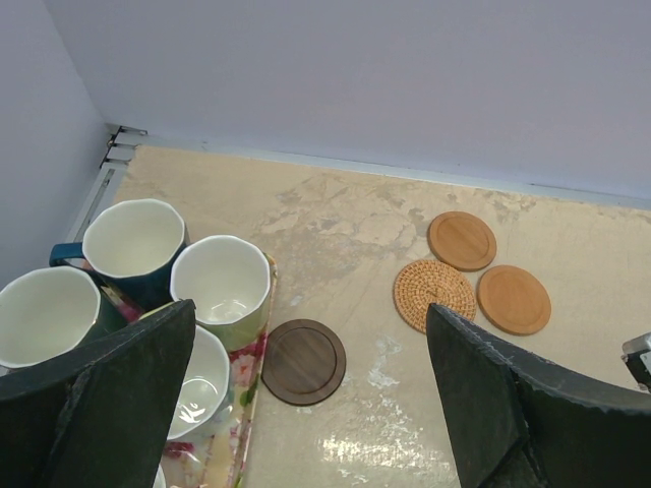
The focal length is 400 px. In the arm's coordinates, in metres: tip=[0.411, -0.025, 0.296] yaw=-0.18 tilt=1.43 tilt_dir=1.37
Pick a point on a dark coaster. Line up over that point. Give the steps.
Dark coaster: pixel (303, 368)
Going straight down, the gripper lands at: (296, 432)
Gap right in the image ≈ 0.004 m
Gap up in the image ≈ 0.060 m
Image right, in the arm's axes = (cos(yaw), sin(yaw)) = (cos(-0.18), sin(-0.18)) = (0.984, -0.179)
Image up, in the arm's axes = (-sin(yaw), cos(yaw)) = (0.179, 0.984)
Move = gap right * image right + gap up * image up = 0.004 * (0.984, -0.179) + 0.060 * (0.179, 0.984) = (0.015, 0.058) m
Target = tip + move = (0.411, -0.025) + (0.015, 0.058) = (0.426, 0.033) m
Length of the move = sqrt(0.015^2 + 0.058^2) = 0.060 m
Lined up already (within 0.02 m)? 0.060 >= 0.02, so no
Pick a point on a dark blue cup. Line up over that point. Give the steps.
Dark blue cup: pixel (132, 244)
Going straight down, the gripper lands at: (296, 432)
Gap right in the image ≈ -0.161 m
Gap up in the image ≈ 0.148 m
Image right, in the arm's axes = (cos(yaw), sin(yaw)) = (cos(-0.18), sin(-0.18)) = (0.984, -0.179)
Image up, in the arm's axes = (-sin(yaw), cos(yaw)) = (0.179, 0.984)
Move = gap right * image right + gap up * image up = -0.161 * (0.984, -0.179) + 0.148 * (0.179, 0.984) = (-0.132, 0.174) m
Target = tip + move = (0.411, -0.025) + (-0.132, 0.174) = (0.279, 0.149) m
Length of the move = sqrt((-0.132)^2 + 0.174^2) = 0.218 m
Lined up already (within 0.02 m)? 0.218 >= 0.02, so no
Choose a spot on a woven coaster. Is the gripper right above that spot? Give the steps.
Woven coaster: pixel (425, 282)
Going straight down, the gripper lands at: (296, 432)
Gap right in the image ≈ 0.148 m
Gap up in the image ≈ 0.166 m
Image right, in the arm's axes = (cos(yaw), sin(yaw)) = (cos(-0.18), sin(-0.18)) = (0.984, -0.179)
Image up, in the arm's axes = (-sin(yaw), cos(yaw)) = (0.179, 0.984)
Move = gap right * image right + gap up * image up = 0.148 * (0.984, -0.179) + 0.166 * (0.179, 0.984) = (0.175, 0.137) m
Target = tip + move = (0.411, -0.025) + (0.175, 0.137) = (0.586, 0.112) m
Length of the move = sqrt(0.175^2 + 0.137^2) = 0.222 m
Lined up (within 0.02 m)? 0.222 >= 0.02, so no
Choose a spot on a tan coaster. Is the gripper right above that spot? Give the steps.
Tan coaster: pixel (514, 300)
Going straight down, the gripper lands at: (296, 432)
Gap right in the image ≈ 0.255 m
Gap up in the image ≈ 0.146 m
Image right, in the arm's axes = (cos(yaw), sin(yaw)) = (cos(-0.18), sin(-0.18)) = (0.984, -0.179)
Image up, in the arm's axes = (-sin(yaw), cos(yaw)) = (0.179, 0.984)
Move = gap right * image right + gap up * image up = 0.255 * (0.984, -0.179) + 0.146 * (0.179, 0.984) = (0.277, 0.098) m
Target = tip + move = (0.411, -0.025) + (0.277, 0.098) = (0.688, 0.073) m
Length of the move = sqrt(0.277^2 + 0.098^2) = 0.294 m
Lined up (within 0.02 m)? 0.294 >= 0.02, so no
